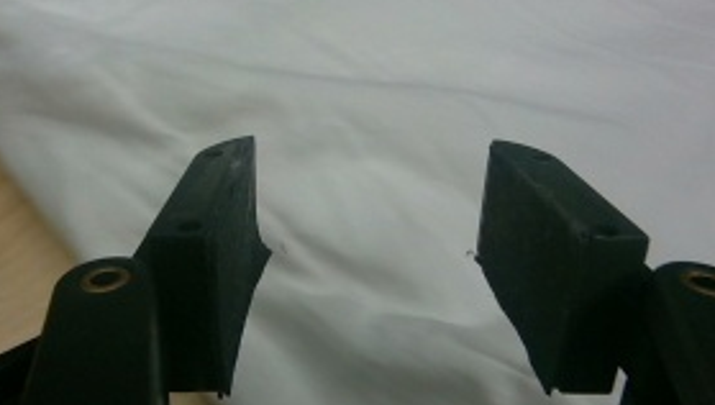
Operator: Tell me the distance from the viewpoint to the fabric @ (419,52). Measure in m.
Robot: Somewhere near 0.290 meters.
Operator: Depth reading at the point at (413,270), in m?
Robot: 0.209 meters.
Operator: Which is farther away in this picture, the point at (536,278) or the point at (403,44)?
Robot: The farther one is the point at (403,44).
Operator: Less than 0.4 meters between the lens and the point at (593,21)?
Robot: yep
